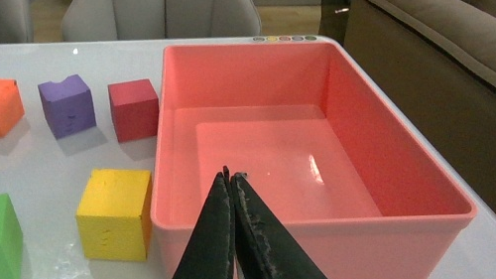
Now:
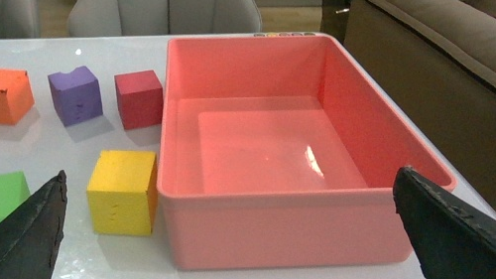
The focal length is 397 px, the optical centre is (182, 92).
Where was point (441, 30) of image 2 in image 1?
[444, 31]
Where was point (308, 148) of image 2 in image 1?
[311, 162]
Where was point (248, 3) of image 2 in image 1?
[247, 5]
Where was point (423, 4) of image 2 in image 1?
[425, 4]
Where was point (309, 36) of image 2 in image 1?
[310, 41]
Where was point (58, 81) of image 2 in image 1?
[48, 92]
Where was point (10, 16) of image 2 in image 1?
[2, 19]
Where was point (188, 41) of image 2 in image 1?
[185, 47]
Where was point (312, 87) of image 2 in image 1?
[315, 96]
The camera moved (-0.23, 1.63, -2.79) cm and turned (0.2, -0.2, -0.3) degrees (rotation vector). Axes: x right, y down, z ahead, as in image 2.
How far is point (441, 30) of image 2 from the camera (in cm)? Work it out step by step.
Match in image 1: (444, 31)
Lens distortion: small
Without the rotation = (444, 31) rotated by (-0.2, 0.2, 0.3) degrees = (446, 34)
Disparity in x = 446 − 441 = 5 px, too small to triangulate
Depth by eye ≈ 116.4 cm
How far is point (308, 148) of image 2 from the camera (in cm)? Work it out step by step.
Match in image 1: (311, 162)
Lens distortion: small
Without the rotation = (311, 162) rotated by (-0.2, 0.2, 0.3) degrees = (312, 164)
Disparity in y = 164 − 148 = 16 px
Pixels from centre = 164 − 92 = 72 px
Depth = (focal length × move down − pixels from centre × move ahead) / disparity = (397 × 1.63 − 72 × (-2.79)) / 16 = (647.11 − (-200.88)) / 16 = 847.99 / 16 = 53.0 cm
